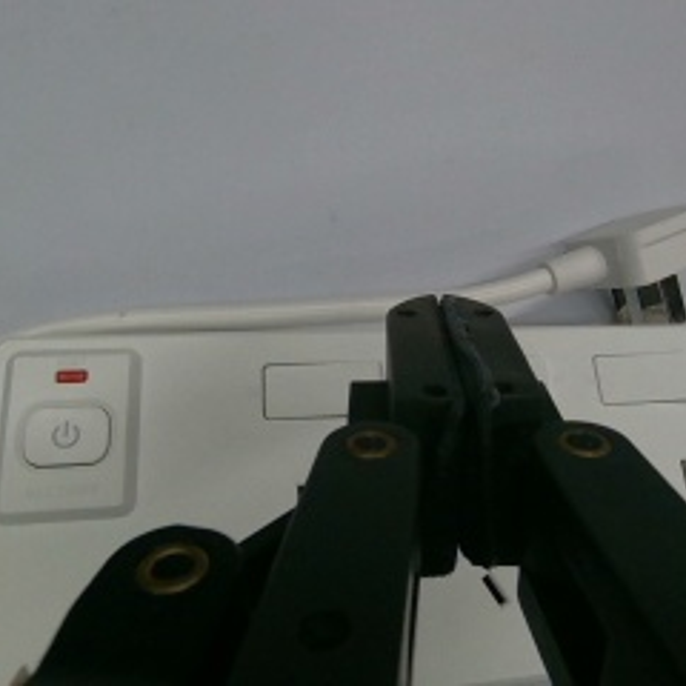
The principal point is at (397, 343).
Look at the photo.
Operator: Where would the power button be in the camera's coordinate system (x right, y forward, z up)? Give x, y, z in metres.
Robot: (-0.074, 0.139, -0.020)
Operator: x, y, z in metres of the red light relative to the camera (x right, y forward, z up)?
Robot: (-0.077, 0.143, -0.007)
Operator: In the camera's frame, with x right, y forward, z up, what is the (x, y, z) position of the power strip in metres?
Robot: (-0.056, 0.145, -0.021)
